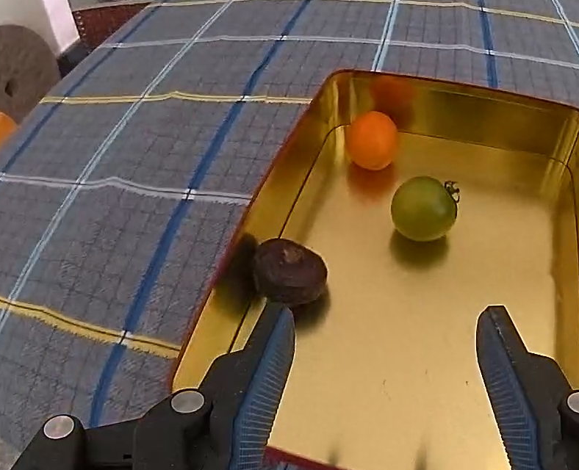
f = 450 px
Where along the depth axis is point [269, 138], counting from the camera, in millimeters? The distance between the lens and point [269, 138] is 328 millimeters.
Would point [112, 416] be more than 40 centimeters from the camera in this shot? Nope
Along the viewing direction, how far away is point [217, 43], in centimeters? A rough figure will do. The distance from the camera to point [217, 43] is 44 centimeters.
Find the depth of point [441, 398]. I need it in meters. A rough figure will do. From the lens, point [441, 398] is about 0.19 meters away.
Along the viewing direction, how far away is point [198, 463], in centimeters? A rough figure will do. The distance from the camera to point [198, 463] is 7 centimeters.
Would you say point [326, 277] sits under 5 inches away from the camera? Nope
